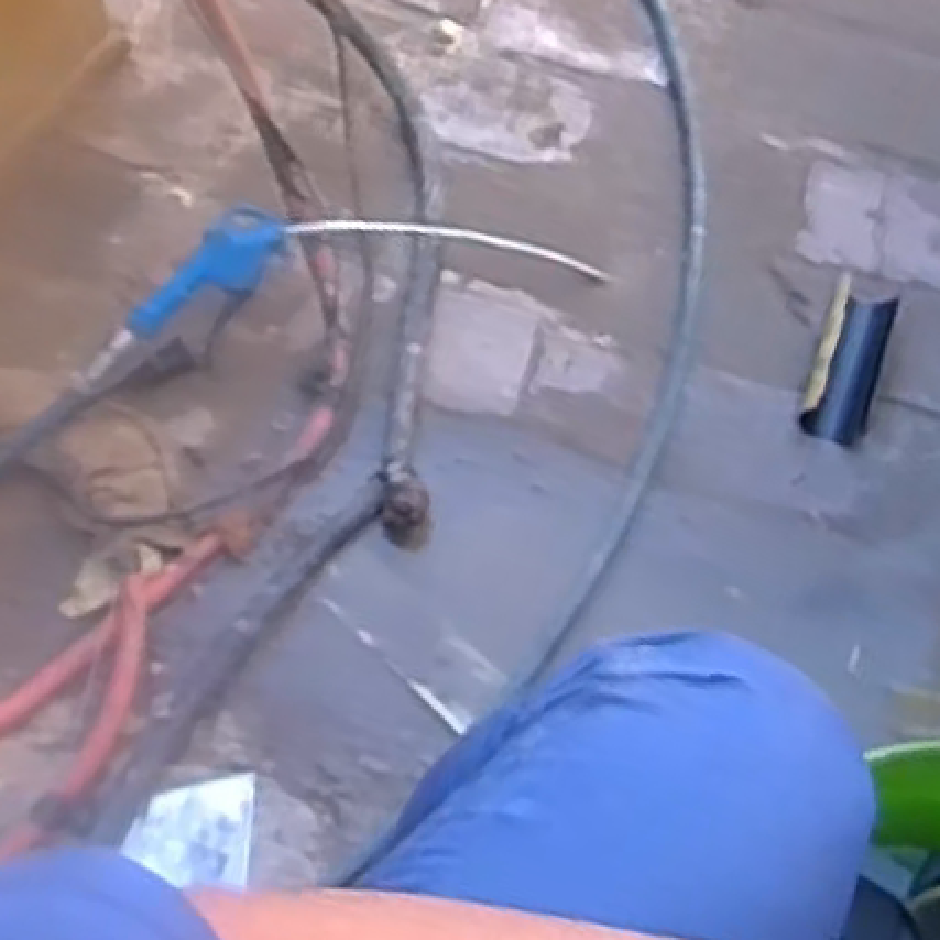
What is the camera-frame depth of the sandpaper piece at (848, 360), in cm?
121.1
